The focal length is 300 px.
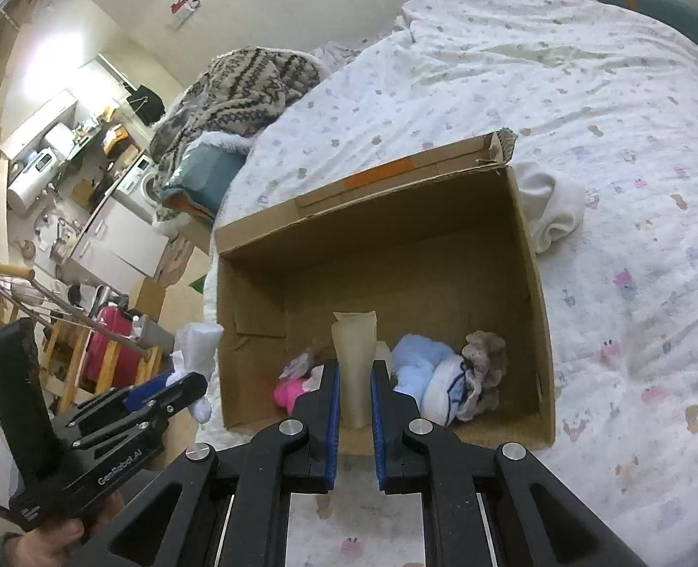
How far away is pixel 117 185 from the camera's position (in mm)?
2085

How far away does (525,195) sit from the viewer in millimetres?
253

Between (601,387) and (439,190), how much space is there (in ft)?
0.732

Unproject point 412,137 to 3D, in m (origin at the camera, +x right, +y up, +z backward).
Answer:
(0.113, 0.267, -0.495)

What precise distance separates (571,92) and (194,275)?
212.7 centimetres

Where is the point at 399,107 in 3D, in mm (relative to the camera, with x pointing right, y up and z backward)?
(113, 405, -600)

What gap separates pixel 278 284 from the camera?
0.369m

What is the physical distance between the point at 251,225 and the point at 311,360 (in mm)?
176

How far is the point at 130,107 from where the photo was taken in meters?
2.067

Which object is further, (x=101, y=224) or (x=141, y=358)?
(x=101, y=224)

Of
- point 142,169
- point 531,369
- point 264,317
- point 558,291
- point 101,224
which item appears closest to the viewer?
point 531,369

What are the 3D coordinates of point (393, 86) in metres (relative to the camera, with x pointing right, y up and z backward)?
(0.117, 0.541, -0.691)

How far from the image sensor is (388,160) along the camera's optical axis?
49.4 centimetres

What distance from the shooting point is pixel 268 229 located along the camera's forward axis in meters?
0.377

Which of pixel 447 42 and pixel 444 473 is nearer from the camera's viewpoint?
pixel 444 473

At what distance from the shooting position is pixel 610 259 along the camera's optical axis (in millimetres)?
215

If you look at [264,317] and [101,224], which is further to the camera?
[101,224]

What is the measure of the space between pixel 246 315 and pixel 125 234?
2.640m

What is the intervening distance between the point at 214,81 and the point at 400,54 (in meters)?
0.573

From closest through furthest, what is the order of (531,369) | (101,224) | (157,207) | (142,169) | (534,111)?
(531,369), (534,111), (157,207), (101,224), (142,169)

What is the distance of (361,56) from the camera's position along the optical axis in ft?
2.557

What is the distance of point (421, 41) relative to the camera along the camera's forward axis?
68.7 cm

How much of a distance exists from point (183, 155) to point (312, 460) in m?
0.769
